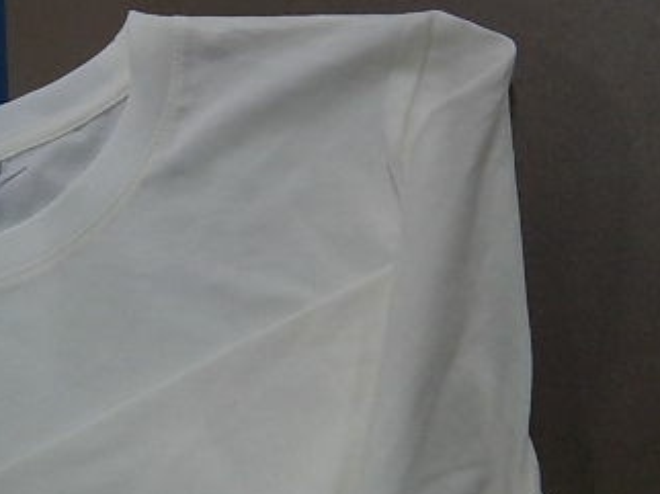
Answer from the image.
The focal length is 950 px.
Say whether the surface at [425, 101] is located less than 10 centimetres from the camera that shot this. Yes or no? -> No.
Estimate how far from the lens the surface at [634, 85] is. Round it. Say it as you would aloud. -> Thirty-five centimetres.
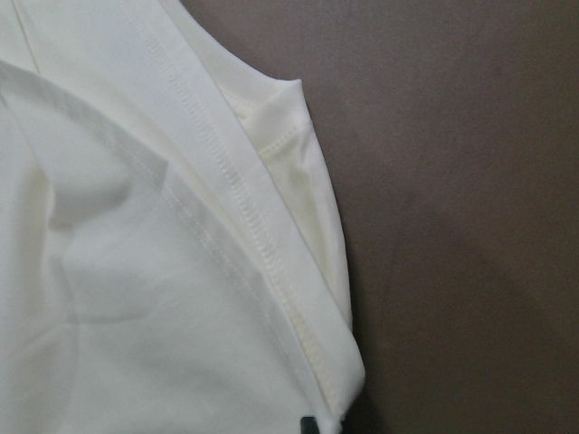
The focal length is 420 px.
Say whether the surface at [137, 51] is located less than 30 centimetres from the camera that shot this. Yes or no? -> Yes.
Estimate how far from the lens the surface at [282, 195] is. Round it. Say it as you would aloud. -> Twenty-one centimetres.
